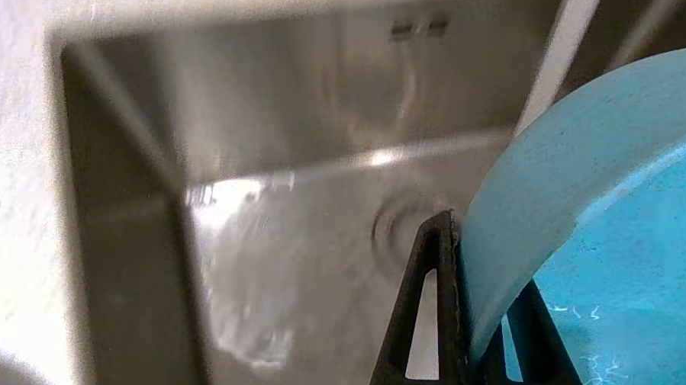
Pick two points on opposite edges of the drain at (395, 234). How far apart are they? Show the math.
True span ≈ 9.5 cm
Opposite edges: (375, 262), (428, 192)
Apparent span = √((428 − 375)² + (262 − 192)²) = 88 px
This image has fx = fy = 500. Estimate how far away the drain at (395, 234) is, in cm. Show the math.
Distance = focal length × true span ÷ apparent span = 500 × 9.5 ÷ 88 = 54.0 cm
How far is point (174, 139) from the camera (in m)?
0.427
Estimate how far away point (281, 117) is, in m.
0.441
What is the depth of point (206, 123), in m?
0.423
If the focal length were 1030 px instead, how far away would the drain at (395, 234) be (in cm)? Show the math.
Distance = focal length × true span ÷ apparent span = 1030 × 9.5 ÷ 88 = 111.2 cm
